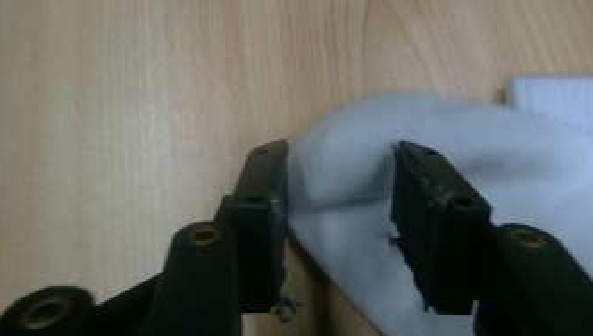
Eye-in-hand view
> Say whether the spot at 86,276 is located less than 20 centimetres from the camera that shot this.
Yes.
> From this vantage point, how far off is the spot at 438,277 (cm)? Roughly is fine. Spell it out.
Seven centimetres.
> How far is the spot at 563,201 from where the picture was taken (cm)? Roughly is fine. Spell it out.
Eleven centimetres.
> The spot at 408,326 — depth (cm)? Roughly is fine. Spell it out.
Eleven centimetres.
